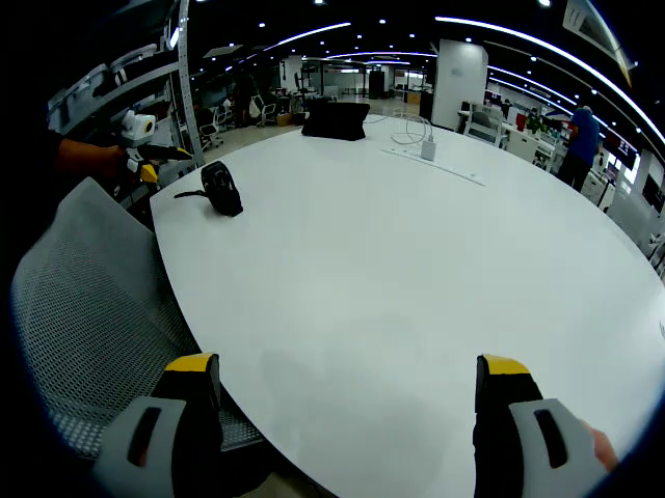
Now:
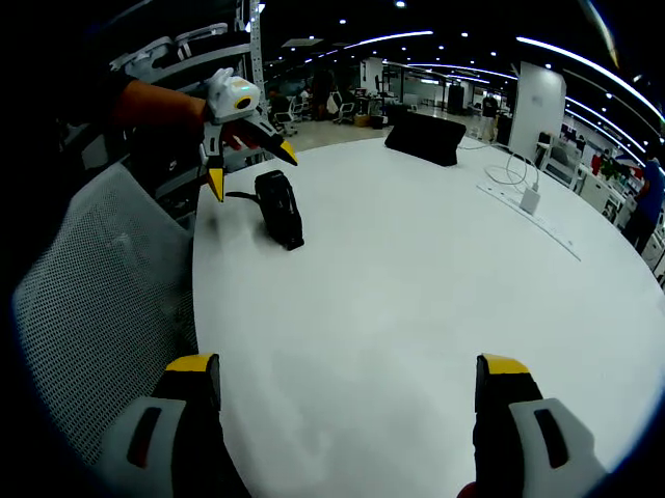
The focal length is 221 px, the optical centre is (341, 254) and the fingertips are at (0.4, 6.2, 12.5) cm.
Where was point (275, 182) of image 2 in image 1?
[217, 168]
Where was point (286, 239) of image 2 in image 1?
[230, 210]
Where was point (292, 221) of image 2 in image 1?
[232, 195]
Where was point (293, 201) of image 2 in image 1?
[231, 180]
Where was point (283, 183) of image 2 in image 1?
[222, 168]
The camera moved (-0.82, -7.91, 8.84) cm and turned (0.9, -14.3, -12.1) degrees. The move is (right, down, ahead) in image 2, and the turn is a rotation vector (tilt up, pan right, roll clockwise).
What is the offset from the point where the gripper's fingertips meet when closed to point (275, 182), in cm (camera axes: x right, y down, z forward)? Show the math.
Match in image 1: (217, 168)
Lens distortion: too large to triangulate
Depth ≈ 26.4 cm
Right of the camera ≈ -8.3 cm
Down from the camera ≈ -9.3 cm
From the fingertips = (right, down, depth) − fingertips = (-8.3, -9.3, 26.4) − (0.4, 6.2, 12.5) = (-8.7, -15.5, 13.9) cm
Between the fingers? no
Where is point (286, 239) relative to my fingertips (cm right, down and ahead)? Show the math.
Match in image 1: (230, 210)
Lens distortion: too large to triangulate
Depth ≈ 28.5 cm
Right of the camera = (x − centre x) × depth ÷ focal length = (286 − 341) × 28.5 ÷ 221 = -7.1 cm
Down from the camera = (y − centre y) × depth ÷ focal length = (239 − 254) × 28.5 ÷ 221 = -1.9 cm
From the fingertips = (right, down, depth) − fingertips = (-7.1, -1.9, 28.5) − (0.4, 6.2, 12.5) = (-7.5, -8.1, 16.0) cm
Between the fingers? no
